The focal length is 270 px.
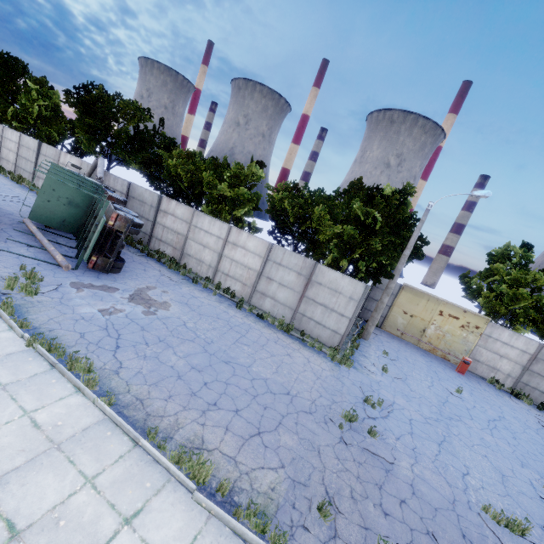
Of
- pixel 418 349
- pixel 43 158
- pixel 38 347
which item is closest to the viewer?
pixel 38 347

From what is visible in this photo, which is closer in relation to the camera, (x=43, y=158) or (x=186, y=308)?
(x=186, y=308)

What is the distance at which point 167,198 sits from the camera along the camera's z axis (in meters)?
17.6

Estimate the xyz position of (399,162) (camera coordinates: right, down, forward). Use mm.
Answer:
(37537, -32050, 79812)

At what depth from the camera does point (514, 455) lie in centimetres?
1069

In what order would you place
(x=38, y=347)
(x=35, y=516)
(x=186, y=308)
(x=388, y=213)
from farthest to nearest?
(x=388, y=213)
(x=186, y=308)
(x=38, y=347)
(x=35, y=516)

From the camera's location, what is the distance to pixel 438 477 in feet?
26.2

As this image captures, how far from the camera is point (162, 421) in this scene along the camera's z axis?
6.39 meters

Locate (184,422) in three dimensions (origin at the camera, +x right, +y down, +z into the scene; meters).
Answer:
(-2.11, 3.63, 6.59)

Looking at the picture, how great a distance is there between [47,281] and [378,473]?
1264 cm

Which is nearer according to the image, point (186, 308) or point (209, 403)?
point (209, 403)

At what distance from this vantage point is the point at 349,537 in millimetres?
5434

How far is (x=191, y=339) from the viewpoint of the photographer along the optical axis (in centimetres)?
1006

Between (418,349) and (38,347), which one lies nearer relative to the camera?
(38,347)

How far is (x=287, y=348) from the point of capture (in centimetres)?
1216

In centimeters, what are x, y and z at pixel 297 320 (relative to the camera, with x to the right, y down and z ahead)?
(134, 257, 1455)

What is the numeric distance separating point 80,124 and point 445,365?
109 ft

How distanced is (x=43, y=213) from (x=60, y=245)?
251 cm

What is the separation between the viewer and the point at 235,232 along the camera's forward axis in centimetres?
1574

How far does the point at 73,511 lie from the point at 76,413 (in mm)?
1989

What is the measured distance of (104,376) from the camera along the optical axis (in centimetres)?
702

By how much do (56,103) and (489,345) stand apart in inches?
1699

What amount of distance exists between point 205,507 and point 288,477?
6.76 feet
